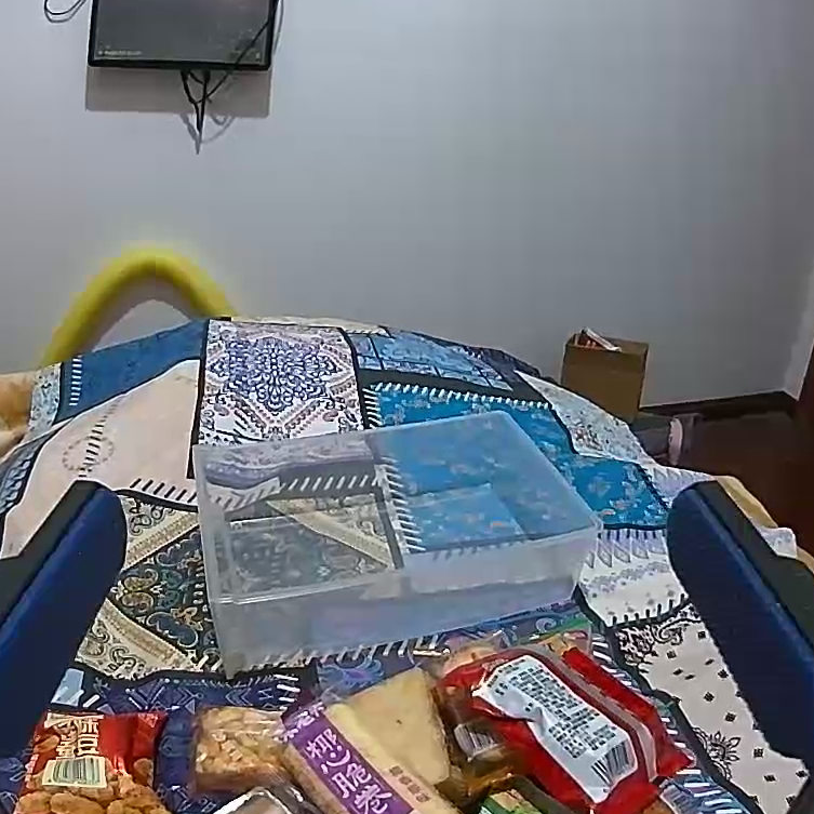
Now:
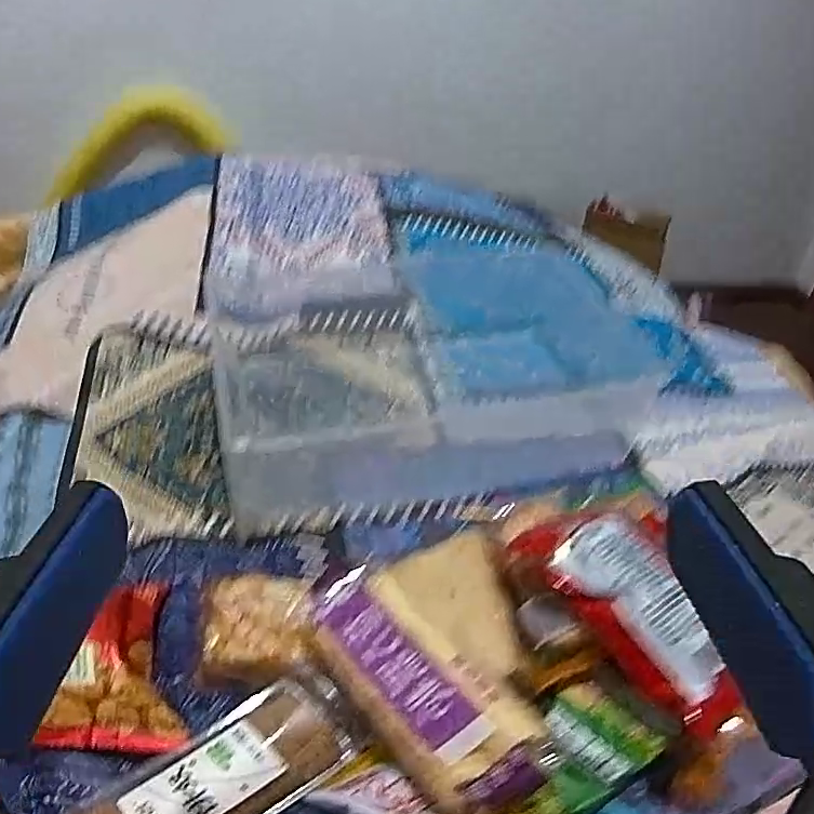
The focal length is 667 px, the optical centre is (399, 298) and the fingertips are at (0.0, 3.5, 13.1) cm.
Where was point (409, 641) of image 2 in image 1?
[357, 755]
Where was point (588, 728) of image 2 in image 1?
out of view
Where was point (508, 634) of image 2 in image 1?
[443, 750]
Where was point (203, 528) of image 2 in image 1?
[196, 666]
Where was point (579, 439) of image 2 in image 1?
[532, 582]
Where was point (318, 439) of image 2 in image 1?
[296, 592]
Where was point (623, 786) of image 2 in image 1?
out of view
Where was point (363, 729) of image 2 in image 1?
out of view
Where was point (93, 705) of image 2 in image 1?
[104, 805]
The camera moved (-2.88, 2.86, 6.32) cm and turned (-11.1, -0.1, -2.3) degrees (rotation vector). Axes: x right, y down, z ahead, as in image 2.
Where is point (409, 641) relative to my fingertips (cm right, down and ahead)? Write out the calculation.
In image 1: (357, 755)
Lens distortion: too large to triangulate
Estimated depth ~ 21.8 cm
Right of the camera ~ 0.4 cm
Down from the camera ~ 12.4 cm
Offset = (right, down, depth) - fingertips = (0.4, 12.4, 21.8) - (0.0, 3.5, 13.1) = (0.4, 8.9, 8.7) cm
Between the fingers? no
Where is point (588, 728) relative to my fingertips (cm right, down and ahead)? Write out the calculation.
In image 1: out of view, so can't triangulate
Estimated depth ~ 20.8 cm
Right of the camera ~ 7.2 cm
Down from the camera ~ 16.4 cm
Offset = (right, down, depth) - fingertips = (7.2, 16.4, 20.8) - (0.0, 3.5, 13.1) = (7.2, 12.9, 7.7) cm
Between the fingers? no
